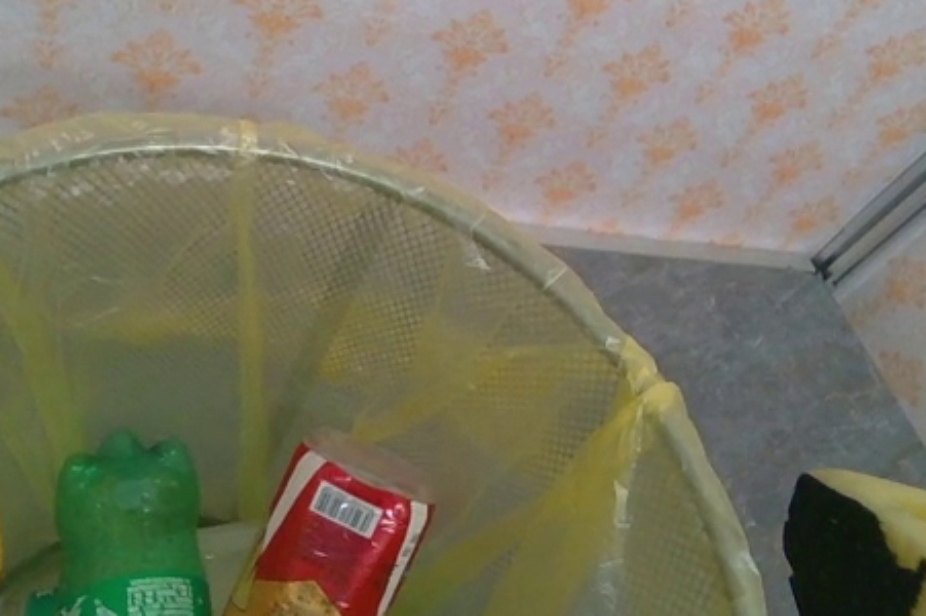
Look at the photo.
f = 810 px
If the aim is to nudge the green bottle at x=130, y=575 so it ends up nearer the red-labelled bottle at x=325, y=545, should the gripper contact the green bottle at x=130, y=575 on its right or left side from the camera's perspective? Left
From this camera angle, which side of the green bottle at x=130, y=575 should you search to find the red-labelled bottle at x=325, y=545: left or right? Right
